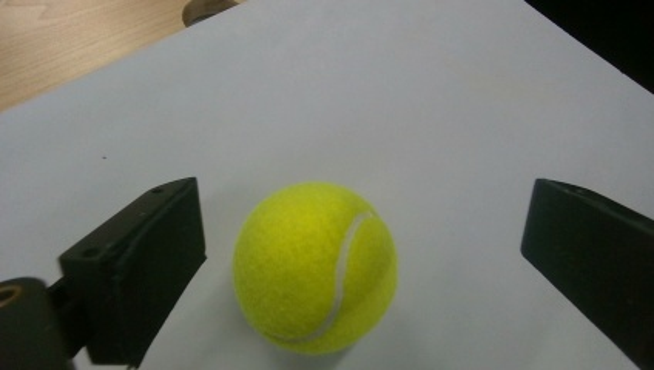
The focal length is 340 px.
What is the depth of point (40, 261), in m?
0.147
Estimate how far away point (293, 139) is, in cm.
20.0
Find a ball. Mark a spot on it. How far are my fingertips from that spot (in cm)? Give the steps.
Where the fingertips would meet: pixel (357, 191), depth ≈ 11.2 cm
Ball: pixel (313, 269), depth ≈ 10.6 cm
Forward = object depth - fingertip depth = 10.6 - 11.2 = -0.6 cm
Right of the fingertips ≈ -1.4 cm
Down from the fingertips ≈ 2.4 cm
Total distance = √(forward² + right² + down²) = √((-0.6)² + (-1.4)² + 2.4²) = 2.8 cm
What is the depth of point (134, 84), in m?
0.193
